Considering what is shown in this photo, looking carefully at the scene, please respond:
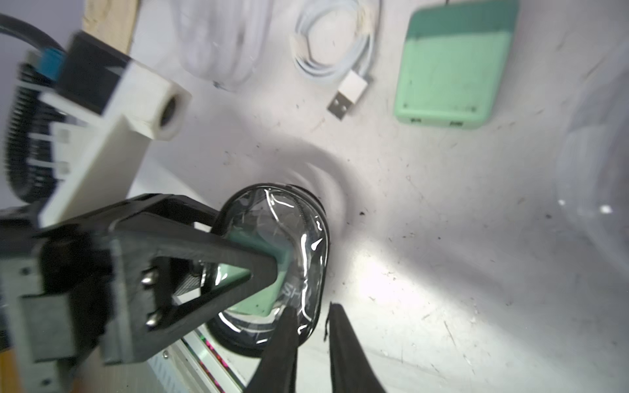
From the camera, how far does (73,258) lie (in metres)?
0.096

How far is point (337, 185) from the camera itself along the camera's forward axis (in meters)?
0.153

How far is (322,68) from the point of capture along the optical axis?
0.490ft

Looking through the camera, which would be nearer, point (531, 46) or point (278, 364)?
point (278, 364)

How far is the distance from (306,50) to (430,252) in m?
0.148

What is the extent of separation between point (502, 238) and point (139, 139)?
0.202 metres

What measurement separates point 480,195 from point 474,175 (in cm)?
1.0

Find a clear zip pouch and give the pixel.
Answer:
(308,238)

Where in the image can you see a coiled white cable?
(334, 45)

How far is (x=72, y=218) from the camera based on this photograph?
4.15 inches

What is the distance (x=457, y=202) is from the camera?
0.119 metres

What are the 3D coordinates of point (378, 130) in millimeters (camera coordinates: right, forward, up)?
(42, 137, 36)

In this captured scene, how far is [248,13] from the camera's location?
0.166 m

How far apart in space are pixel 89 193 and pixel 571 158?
228 millimetres

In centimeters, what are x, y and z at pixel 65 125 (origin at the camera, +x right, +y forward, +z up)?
(-12.1, 10.9, 3.1)

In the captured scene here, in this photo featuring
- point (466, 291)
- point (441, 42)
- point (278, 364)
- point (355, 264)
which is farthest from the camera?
point (355, 264)

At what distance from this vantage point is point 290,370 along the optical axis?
0.065m

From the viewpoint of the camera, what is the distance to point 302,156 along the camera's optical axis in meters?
0.165
